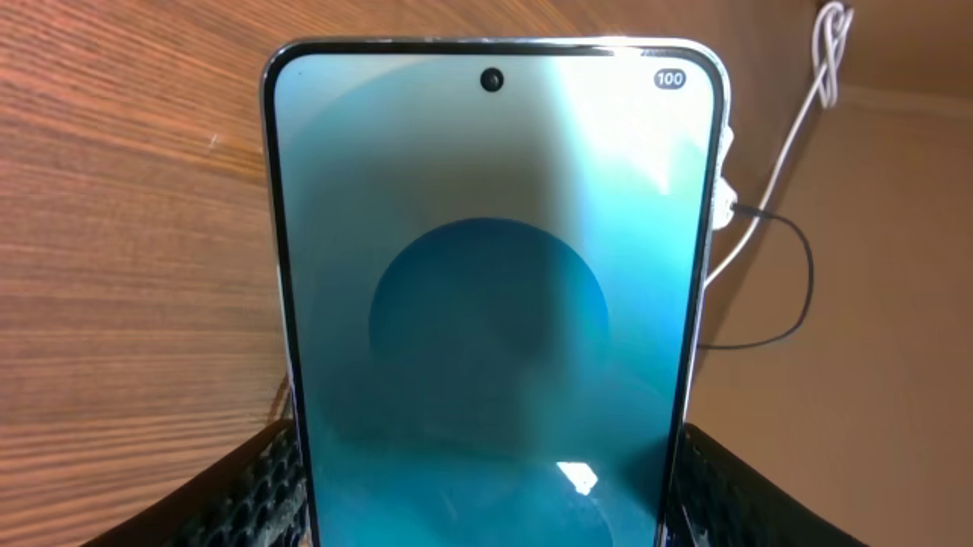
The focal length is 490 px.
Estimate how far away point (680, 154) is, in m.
0.075
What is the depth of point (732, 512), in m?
0.072
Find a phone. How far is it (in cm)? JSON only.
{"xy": [491, 166], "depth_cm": 7.6}
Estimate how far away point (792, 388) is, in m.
0.767
